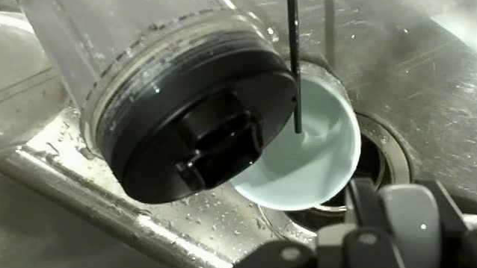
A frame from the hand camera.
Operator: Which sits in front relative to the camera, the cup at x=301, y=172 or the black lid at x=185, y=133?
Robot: The black lid is closest.
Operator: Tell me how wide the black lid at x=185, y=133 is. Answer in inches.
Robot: Approximately 3.5 in.
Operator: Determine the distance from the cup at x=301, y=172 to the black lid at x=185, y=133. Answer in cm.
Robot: Approximately 15.5 cm.
